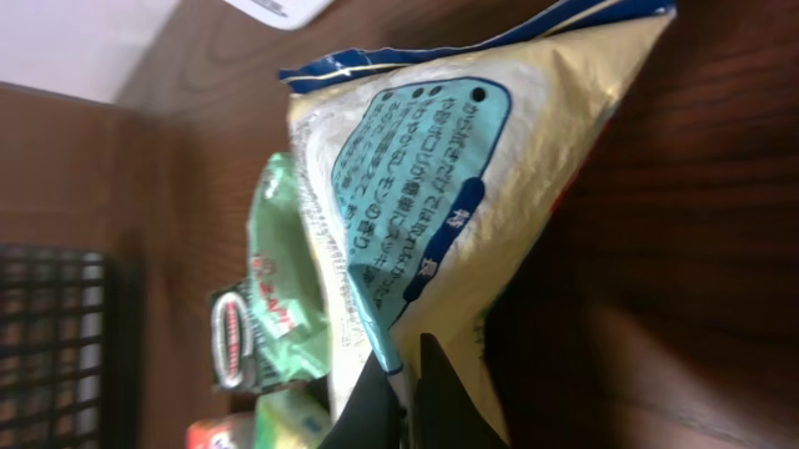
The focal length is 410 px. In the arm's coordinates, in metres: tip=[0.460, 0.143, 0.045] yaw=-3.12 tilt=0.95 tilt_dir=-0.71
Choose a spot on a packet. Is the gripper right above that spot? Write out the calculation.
Packet: at (445, 135)
Spot straight below the gripper: (518, 346)
Gap right in the image ≈ 0.010 m, after correcting for the viewing angle (in raw pixels, the point is left of the landing spot)
Gap up in the image ≈ 0.057 m
Image right, in the arm's axes = (cos(yaw), sin(yaw)) = (cos(-3.12), sin(-3.12)) = (-1.000, -0.022)
Image up, in the arm's axes = (-sin(yaw), cos(yaw)) = (0.022, -1.000)
Move = gap right × image right + gap up × image up = 0.010 × (-1.000, -0.022) + 0.057 × (0.022, -1.000) = (-0.009, -0.057) m
New position = tip + move = (0.460, 0.143) + (-0.009, -0.057) = (0.451, 0.086) m
Distance to move = √((-0.009)² + (-0.057)²) = 0.058 m
Lined up (within 0.02 m)? 0.058 ≥ 0.02, so no
